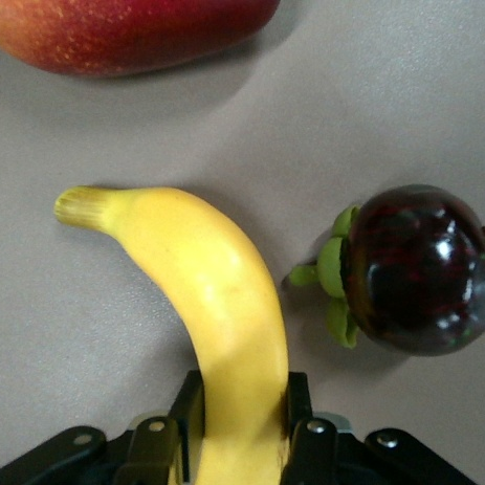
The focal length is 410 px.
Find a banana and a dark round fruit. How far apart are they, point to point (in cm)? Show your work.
Banana: pixel (199, 257), depth ≈ 13.7 cm
Dark round fruit: pixel (422, 271), depth ≈ 12.7 cm
Gap across the image ≈ 7.2 cm
Depth gap = 13.7 − 12.7 = 1.0 cm
Straight-line distance = √(gap across the image² + depth gap²) = √(7.2² + 1.0²) = 7.3 cm
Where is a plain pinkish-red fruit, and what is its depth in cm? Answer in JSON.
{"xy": [73, 37], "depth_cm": 13.4}
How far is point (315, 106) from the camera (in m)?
0.176
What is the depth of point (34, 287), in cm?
17.8
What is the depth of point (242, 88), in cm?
17.5
